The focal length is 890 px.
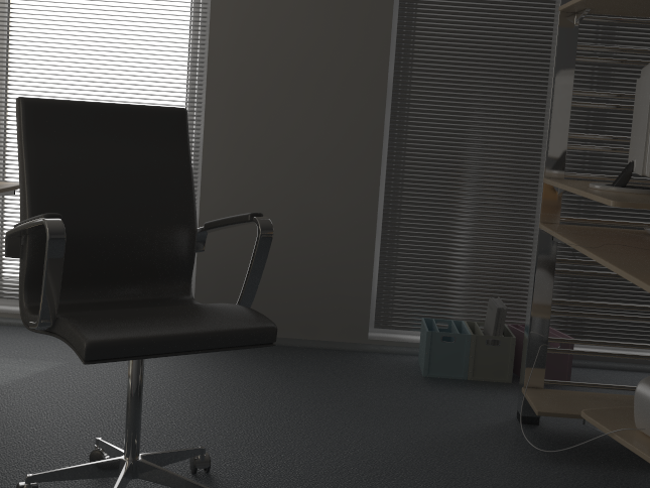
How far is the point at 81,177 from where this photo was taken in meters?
2.42

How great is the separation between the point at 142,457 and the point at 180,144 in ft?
2.89

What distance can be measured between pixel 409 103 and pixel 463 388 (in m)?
1.28

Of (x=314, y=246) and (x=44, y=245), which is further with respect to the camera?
(x=314, y=246)

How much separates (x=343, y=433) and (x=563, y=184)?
1.10m

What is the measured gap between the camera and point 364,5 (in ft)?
12.7

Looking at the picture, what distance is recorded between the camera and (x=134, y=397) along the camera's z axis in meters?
2.35

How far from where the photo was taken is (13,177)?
13.4 ft

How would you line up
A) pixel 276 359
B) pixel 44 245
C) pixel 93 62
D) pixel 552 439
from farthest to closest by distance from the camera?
pixel 93 62
pixel 276 359
pixel 552 439
pixel 44 245

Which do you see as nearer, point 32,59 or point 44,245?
point 44,245

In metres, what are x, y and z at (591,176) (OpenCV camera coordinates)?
(0.93, -0.24, 3.13)

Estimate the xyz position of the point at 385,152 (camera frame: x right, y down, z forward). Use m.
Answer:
(0.28, -0.42, 4.10)

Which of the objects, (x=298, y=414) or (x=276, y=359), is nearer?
(x=298, y=414)

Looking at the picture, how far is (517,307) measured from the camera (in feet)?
13.5

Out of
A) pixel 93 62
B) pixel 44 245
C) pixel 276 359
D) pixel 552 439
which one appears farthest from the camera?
pixel 93 62

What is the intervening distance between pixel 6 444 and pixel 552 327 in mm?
2455

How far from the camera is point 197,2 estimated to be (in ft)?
12.9

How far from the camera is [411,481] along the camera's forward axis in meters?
2.67

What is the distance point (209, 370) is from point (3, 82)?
66.7 inches

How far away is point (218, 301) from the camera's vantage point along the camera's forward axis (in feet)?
13.4

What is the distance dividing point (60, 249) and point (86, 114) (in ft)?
1.86

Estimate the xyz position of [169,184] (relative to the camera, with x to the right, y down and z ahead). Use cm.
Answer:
(-44, -17, 255)

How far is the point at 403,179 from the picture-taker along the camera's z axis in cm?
404
